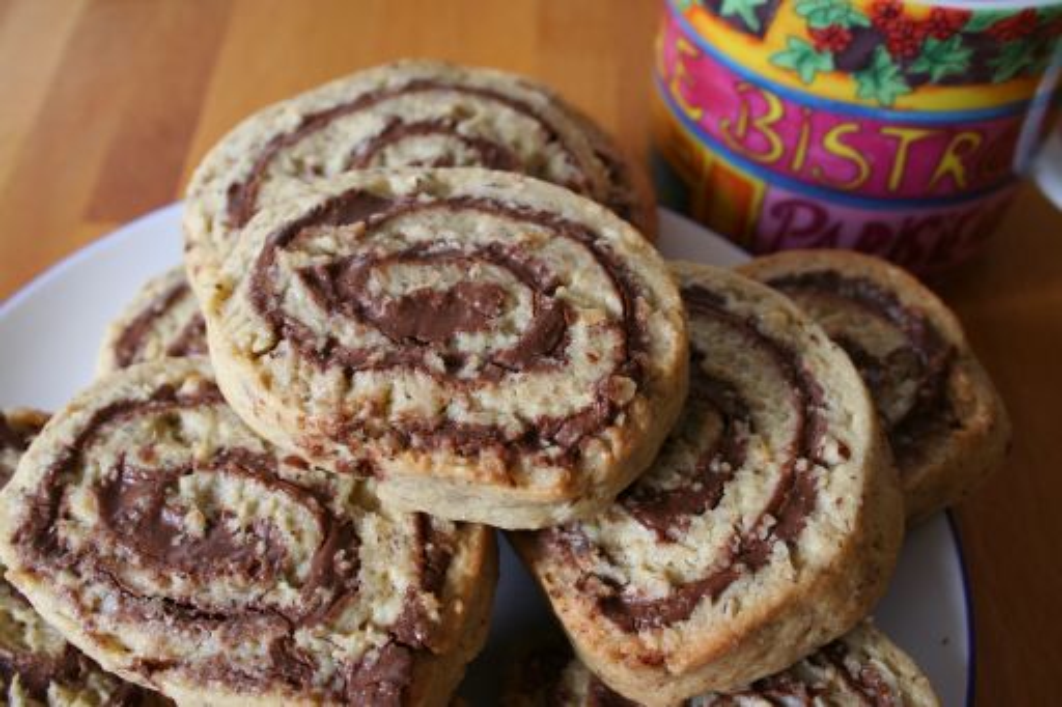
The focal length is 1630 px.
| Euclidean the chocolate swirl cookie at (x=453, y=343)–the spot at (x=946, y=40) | 9.3cm. |
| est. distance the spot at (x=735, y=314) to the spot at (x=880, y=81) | 4.6cm. |
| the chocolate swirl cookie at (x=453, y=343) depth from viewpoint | 22.7cm. |
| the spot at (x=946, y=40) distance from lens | 25.4cm. |
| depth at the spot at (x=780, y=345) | 25.0cm. |
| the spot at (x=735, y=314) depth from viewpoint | 25.5cm. |
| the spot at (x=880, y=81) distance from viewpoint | 26.4cm. |
